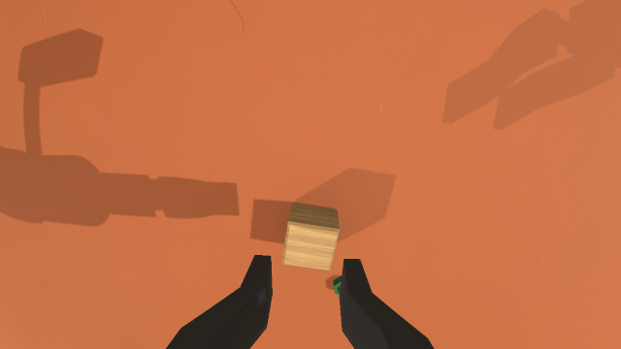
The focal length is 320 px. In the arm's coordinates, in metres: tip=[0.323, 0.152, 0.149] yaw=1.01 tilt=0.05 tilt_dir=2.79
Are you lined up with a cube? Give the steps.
Cube: at (310, 237)
Going straight down, the gripper lands at: (309, 225)
Error right in the image ≈ 0.001 m
Error up in the image ≈ -0.006 m
Image right, in the arm's axes = (cos(yaw), sin(yaw)) = (cos(1.01), sin(1.01)) = (0.532, 0.847)
Image up, in the arm's axes = (-sin(yaw), cos(yaw)) = (-0.847, 0.532)
Move = error right * image right + error up * image up = 0.001 * (0.532, 0.847) + (-0.006) * (-0.847, 0.532) = (0.006, -0.002) m
New position = tip + move = (0.323, 0.152) + (0.006, -0.002) = (0.329, 0.150) m
Distance to move = sqrt(0.006^2 + (-0.002)^2) = 0.006 m
Lined up (within 0.02 m)? 0.006 < 0.02, so yes
